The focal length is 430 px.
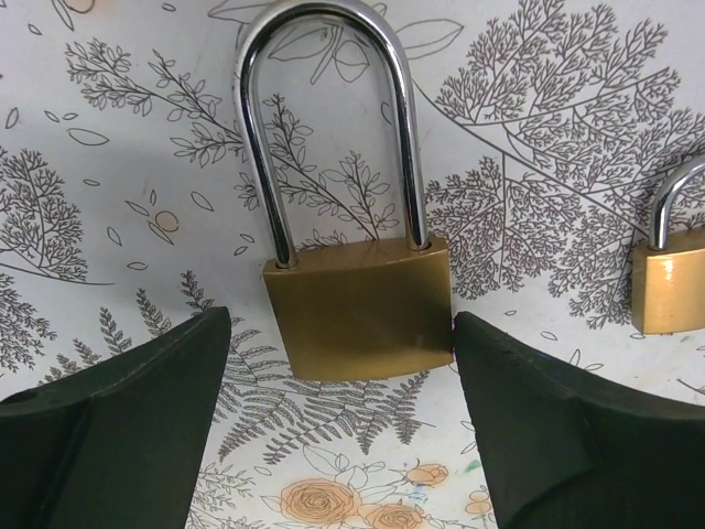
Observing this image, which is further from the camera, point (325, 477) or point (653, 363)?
point (325, 477)

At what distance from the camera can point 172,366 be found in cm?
10.3

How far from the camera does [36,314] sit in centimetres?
15.7

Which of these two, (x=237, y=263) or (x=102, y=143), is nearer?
(x=102, y=143)

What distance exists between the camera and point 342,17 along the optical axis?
106 millimetres

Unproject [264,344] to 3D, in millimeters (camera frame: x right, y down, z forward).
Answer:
(-30, 29, 163)

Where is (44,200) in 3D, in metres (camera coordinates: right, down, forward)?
(-0.094, -0.021, 0.134)

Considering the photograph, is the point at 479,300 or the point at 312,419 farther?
the point at 312,419

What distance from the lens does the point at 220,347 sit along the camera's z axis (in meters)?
0.143

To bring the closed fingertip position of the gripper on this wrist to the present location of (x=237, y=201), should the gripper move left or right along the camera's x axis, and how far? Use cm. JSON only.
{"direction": "left", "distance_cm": 3.2}

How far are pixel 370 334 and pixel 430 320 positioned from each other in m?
0.020

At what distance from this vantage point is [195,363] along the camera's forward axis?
118mm

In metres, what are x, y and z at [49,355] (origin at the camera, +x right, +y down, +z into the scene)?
(-0.116, 0.034, 0.167)

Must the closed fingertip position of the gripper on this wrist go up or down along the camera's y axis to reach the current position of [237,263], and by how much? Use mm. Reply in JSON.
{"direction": "up", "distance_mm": 20}

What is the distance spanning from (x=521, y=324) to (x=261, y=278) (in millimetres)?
94

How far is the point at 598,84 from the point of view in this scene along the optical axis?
11.5 cm

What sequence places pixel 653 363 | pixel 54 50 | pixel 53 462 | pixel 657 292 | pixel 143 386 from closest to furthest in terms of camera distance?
pixel 53 462 → pixel 143 386 → pixel 54 50 → pixel 657 292 → pixel 653 363

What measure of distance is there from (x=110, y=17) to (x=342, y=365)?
120 mm

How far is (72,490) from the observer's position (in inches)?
2.63

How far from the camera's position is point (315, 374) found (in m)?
0.150

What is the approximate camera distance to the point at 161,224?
138mm

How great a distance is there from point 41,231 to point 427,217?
0.125m

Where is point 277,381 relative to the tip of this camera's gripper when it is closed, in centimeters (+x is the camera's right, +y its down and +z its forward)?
(-2.5, 2.7, 2.3)

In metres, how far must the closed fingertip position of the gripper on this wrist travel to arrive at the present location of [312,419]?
0.058

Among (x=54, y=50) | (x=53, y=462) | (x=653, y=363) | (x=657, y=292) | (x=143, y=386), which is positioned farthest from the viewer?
(x=653, y=363)

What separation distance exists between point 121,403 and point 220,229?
69 millimetres
